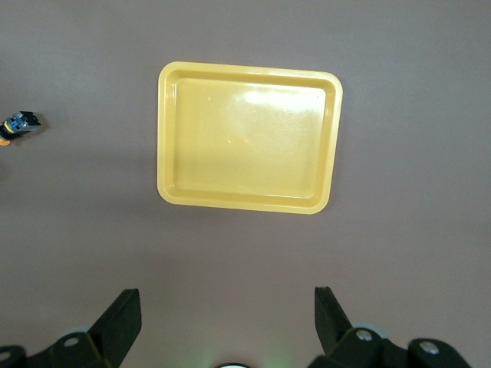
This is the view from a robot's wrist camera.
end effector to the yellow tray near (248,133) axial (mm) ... 428
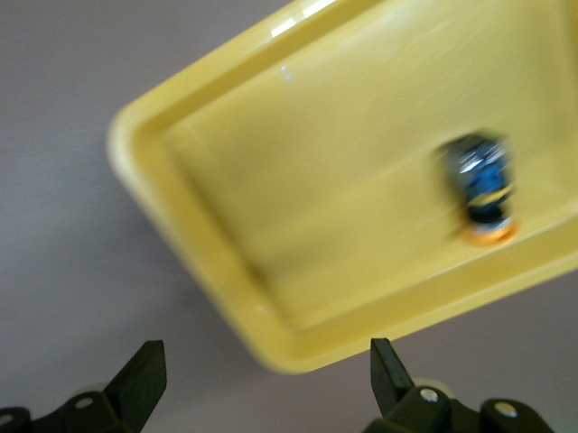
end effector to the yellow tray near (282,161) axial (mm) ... 114
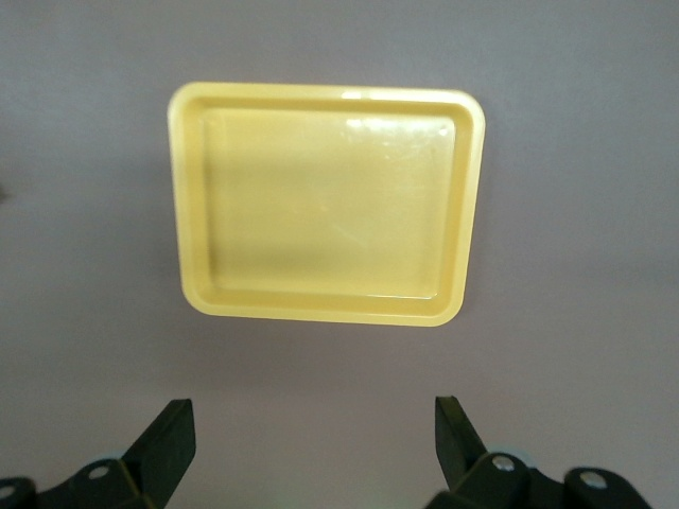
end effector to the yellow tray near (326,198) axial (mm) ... 327
